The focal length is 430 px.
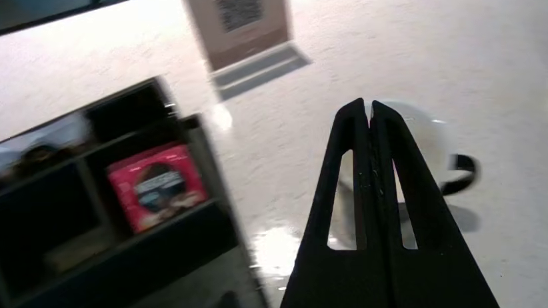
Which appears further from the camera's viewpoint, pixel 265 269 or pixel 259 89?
pixel 259 89

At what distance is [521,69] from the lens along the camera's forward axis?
45.0 centimetres

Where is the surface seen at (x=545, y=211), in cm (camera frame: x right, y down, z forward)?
(25.0, 5.3, 37.3)

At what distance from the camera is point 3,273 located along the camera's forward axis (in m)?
0.34

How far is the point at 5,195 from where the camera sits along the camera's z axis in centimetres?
35.2

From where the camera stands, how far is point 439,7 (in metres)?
0.51

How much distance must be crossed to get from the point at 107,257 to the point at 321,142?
21.6 cm

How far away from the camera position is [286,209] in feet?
1.33

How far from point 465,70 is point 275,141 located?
0.23m

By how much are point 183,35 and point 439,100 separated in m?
0.30

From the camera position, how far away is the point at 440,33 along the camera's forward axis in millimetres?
489

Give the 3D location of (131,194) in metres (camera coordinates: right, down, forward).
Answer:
(-0.117, 0.033, 0.377)

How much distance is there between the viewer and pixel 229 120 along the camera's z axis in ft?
1.51

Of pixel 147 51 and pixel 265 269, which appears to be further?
pixel 147 51

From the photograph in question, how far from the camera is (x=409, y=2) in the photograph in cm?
51.8

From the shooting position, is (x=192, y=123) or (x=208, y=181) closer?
(x=208, y=181)

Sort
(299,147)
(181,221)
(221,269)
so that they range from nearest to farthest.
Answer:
(181,221) → (221,269) → (299,147)

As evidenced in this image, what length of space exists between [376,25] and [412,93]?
10.8 centimetres

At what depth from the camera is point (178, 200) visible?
377mm

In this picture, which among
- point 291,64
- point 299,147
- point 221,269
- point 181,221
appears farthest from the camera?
point 291,64

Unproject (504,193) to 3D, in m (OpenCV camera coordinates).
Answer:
(0.217, 0.037, 0.387)

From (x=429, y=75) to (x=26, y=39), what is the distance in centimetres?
47.0

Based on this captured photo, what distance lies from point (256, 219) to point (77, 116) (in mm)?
171
